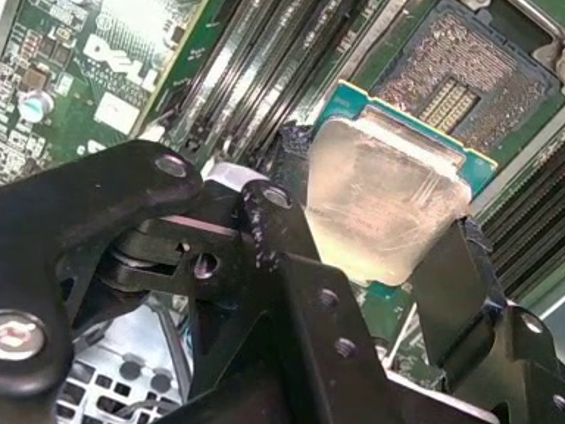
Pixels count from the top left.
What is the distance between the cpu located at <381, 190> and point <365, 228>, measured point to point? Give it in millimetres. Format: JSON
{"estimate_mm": 11}
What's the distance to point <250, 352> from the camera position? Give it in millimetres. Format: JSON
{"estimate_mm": 93}
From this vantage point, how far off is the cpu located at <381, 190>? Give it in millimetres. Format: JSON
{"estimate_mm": 147}
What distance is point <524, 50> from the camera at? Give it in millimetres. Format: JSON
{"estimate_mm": 187}
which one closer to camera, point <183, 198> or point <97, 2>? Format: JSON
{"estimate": "point <183, 198>"}
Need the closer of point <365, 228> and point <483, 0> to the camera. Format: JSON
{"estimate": "point <365, 228>"}
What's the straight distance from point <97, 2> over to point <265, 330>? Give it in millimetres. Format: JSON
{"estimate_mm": 146}
